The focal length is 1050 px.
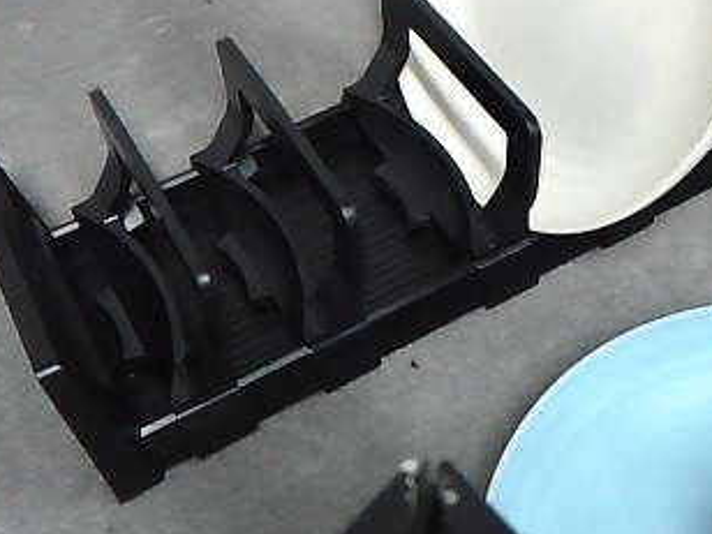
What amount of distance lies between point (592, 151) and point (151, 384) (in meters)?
0.18

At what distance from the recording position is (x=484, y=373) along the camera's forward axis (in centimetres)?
38.1

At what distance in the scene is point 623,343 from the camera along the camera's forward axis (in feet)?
1.17

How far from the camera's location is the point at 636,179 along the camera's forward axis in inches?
13.77

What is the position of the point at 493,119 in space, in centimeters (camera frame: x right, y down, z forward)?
(4.9, -5.3, 37.0)

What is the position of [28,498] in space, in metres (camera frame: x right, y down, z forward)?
(-0.113, 0.080, 0.372)

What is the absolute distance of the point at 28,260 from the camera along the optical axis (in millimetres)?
353

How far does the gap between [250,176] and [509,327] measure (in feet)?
0.41

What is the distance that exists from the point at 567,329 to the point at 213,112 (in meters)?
0.20

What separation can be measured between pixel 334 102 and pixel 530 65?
11.3cm

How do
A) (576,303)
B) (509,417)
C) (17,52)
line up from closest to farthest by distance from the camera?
1. (509,417)
2. (576,303)
3. (17,52)

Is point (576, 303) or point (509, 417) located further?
point (576, 303)

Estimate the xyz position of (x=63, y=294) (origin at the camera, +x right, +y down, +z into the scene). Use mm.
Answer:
(-101, 10, 372)

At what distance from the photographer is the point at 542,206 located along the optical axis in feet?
1.26

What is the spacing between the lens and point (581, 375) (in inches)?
13.83

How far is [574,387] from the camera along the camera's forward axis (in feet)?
1.15

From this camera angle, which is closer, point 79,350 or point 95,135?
point 79,350

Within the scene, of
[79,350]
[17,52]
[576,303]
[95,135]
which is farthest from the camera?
[17,52]

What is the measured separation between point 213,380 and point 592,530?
5.36 inches

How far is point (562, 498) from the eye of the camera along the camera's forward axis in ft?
1.11

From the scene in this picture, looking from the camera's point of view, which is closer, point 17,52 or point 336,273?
point 336,273

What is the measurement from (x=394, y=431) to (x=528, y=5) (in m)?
0.17

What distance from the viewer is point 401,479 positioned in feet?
0.41
